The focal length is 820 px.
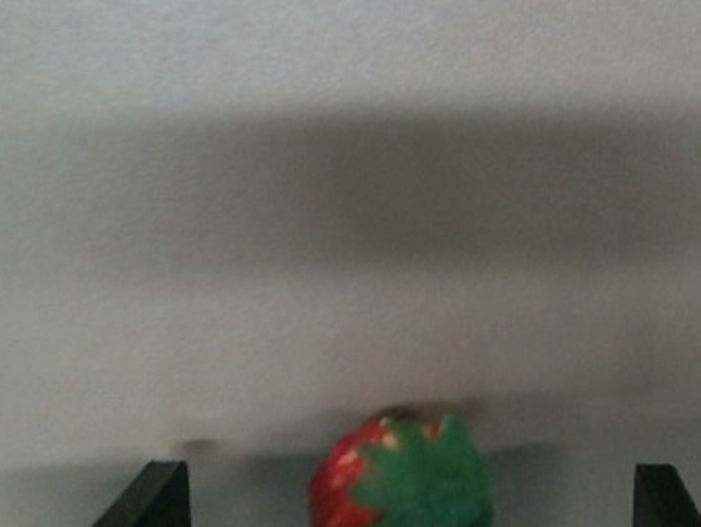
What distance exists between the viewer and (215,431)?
16.4 centimetres

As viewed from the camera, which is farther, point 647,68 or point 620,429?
point 620,429

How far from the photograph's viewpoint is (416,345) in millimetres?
157

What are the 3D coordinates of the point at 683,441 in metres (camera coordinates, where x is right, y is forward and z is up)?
(0.067, 0.161, -0.036)

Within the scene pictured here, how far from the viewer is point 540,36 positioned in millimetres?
140

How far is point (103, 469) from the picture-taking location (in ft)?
0.548

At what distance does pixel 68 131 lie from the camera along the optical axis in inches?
5.87

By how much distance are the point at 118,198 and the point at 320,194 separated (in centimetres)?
3.6

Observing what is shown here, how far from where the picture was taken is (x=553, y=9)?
138mm

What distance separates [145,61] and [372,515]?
0.089 m

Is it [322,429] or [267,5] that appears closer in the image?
[267,5]

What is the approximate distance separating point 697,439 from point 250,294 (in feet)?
0.306

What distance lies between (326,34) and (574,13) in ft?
0.146

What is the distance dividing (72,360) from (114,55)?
5.7 cm

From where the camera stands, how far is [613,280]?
5.98 inches

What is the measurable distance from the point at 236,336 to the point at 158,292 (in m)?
0.016

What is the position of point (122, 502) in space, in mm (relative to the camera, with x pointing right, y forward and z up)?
(-37, 145, -39)

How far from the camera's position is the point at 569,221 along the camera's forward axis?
0.489 ft

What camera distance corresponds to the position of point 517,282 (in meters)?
0.153

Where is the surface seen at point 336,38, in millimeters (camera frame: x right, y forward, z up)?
(-2, 142, 40)
